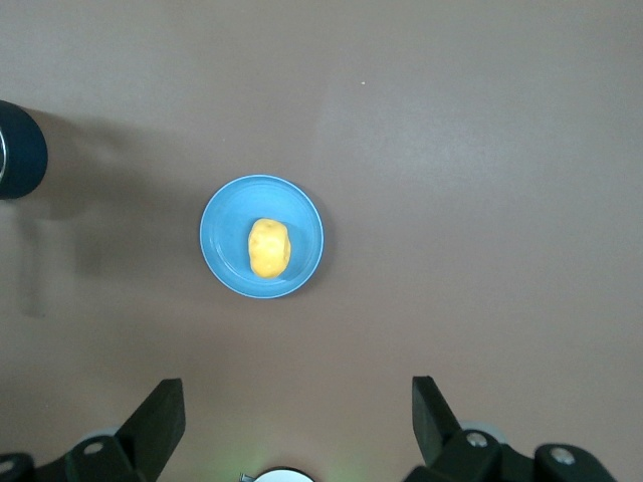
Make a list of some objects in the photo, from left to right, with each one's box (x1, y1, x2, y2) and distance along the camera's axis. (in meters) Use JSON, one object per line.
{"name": "dark blue cup", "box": [0, 100, 47, 199], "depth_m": 0.586}
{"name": "blue plate", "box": [200, 175, 324, 298], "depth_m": 0.628}
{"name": "yellow potato", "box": [248, 218, 291, 278], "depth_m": 0.582}

